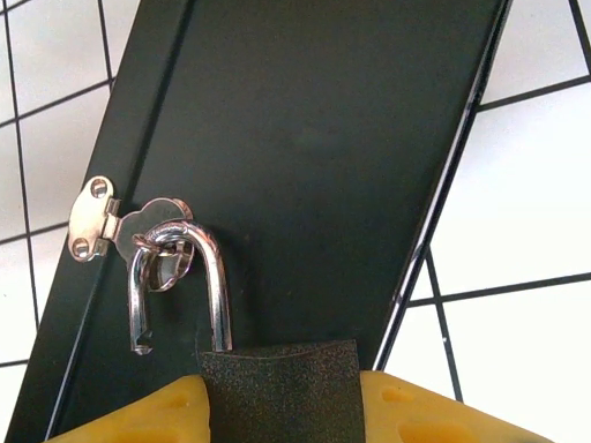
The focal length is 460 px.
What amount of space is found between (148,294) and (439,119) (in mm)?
75

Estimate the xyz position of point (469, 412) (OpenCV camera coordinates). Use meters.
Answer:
(0.028, 0.031, 0.073)

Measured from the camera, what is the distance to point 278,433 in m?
0.082

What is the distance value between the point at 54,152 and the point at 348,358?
1.141 ft

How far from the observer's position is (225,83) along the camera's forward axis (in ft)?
0.357

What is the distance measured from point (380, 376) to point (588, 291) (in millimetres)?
198

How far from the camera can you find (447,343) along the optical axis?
0.253 meters

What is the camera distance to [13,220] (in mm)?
366

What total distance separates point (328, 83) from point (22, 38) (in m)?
0.387

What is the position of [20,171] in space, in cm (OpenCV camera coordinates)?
(-22.8, -4.2, 36.7)

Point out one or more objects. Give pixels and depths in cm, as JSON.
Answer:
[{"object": "padlock", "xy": [219, 290], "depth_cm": 9.4}, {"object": "black box", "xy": [311, 103], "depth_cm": 10.2}]

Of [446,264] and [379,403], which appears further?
[446,264]

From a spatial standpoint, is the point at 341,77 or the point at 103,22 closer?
the point at 341,77

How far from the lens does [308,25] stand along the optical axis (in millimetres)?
104

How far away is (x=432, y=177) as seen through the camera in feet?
0.308

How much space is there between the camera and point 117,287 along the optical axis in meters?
0.111

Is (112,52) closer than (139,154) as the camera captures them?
No

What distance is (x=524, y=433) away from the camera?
6.7 cm
